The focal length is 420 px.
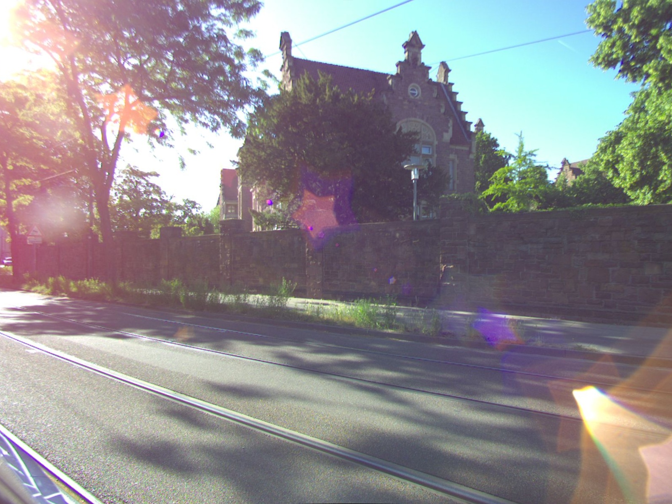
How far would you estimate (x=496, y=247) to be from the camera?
9732 mm

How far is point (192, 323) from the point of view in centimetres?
1022

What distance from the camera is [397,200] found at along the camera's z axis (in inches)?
758

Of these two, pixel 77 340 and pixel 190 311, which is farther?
pixel 190 311

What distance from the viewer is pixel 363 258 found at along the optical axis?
40.4 feet

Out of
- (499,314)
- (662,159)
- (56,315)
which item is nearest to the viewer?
(499,314)

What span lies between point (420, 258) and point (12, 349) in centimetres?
868

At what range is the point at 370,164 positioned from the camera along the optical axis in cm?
1760

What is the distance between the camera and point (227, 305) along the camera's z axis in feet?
37.3

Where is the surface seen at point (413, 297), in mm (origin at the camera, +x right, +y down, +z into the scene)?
(2070, 1189, 11146)

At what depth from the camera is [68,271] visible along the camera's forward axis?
27757mm

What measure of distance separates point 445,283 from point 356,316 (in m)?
2.93

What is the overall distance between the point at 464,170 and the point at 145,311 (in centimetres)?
3126

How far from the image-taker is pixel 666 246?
7643 millimetres

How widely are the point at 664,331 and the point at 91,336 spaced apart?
10927 millimetres

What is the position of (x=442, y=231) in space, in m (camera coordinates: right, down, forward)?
(2.72, -0.50, 10.55)

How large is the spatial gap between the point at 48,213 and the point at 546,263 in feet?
144

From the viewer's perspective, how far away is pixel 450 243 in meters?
10.3

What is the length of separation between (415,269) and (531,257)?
9.75ft

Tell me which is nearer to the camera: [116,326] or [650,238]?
[650,238]

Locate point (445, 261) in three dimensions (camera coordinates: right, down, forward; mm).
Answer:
(2764, 218, 10454)

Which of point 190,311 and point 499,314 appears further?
point 190,311

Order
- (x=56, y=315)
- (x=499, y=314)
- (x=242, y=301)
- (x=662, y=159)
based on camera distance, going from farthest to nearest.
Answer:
(x=662, y=159)
(x=56, y=315)
(x=242, y=301)
(x=499, y=314)
